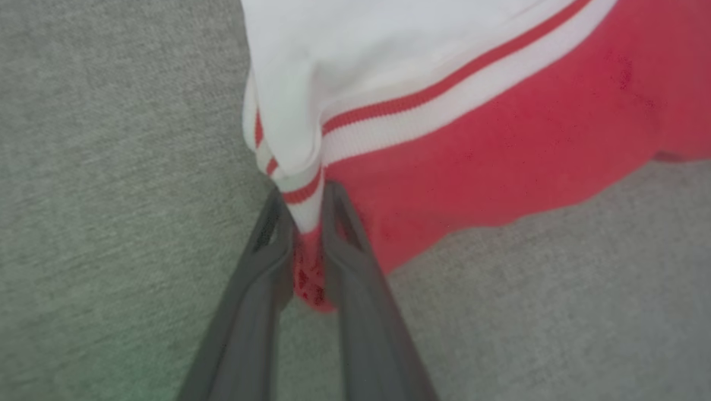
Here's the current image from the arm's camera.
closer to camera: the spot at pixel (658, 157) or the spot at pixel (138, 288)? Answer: the spot at pixel (138, 288)
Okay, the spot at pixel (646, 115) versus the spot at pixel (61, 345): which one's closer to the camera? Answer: the spot at pixel (61, 345)
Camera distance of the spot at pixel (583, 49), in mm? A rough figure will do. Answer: about 117 mm
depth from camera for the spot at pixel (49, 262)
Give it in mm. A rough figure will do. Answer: about 91 mm
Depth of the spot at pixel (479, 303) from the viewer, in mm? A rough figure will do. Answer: about 113 mm
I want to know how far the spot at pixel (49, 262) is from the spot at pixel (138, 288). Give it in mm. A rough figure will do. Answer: about 24 mm
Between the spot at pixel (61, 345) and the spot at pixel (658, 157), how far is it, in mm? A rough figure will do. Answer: about 186 mm
